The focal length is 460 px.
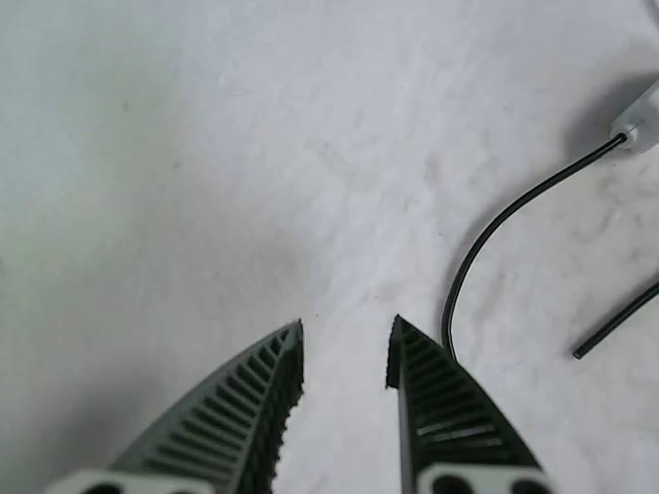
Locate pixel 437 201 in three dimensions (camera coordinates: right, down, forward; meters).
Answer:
(0.045, -0.020, 0.193)

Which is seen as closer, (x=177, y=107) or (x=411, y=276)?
(x=411, y=276)

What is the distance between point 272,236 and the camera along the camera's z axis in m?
0.192

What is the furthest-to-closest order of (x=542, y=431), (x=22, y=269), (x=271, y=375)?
(x=22, y=269)
(x=542, y=431)
(x=271, y=375)

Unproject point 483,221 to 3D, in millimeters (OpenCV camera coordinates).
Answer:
(63, -11, 191)

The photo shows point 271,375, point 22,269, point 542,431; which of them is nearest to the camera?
point 271,375

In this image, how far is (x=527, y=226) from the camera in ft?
0.622

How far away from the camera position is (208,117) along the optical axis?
205 mm

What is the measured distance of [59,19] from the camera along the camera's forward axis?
219mm

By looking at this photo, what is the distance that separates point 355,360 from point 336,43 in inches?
5.52

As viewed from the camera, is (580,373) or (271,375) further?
(580,373)

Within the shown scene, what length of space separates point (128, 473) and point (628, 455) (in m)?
0.174

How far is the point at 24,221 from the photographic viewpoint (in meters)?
0.197

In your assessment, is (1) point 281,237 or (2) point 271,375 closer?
(2) point 271,375

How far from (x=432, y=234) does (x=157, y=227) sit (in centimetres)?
11.5

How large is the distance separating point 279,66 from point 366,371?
13.8 centimetres

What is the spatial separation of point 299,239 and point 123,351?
8.2 centimetres

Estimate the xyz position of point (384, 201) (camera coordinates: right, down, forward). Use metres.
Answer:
(0.023, -0.020, 0.194)

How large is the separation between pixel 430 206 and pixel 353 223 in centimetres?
3.3

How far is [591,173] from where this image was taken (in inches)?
7.62

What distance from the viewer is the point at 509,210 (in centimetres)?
18.6

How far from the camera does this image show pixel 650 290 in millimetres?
179

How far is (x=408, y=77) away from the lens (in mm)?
206
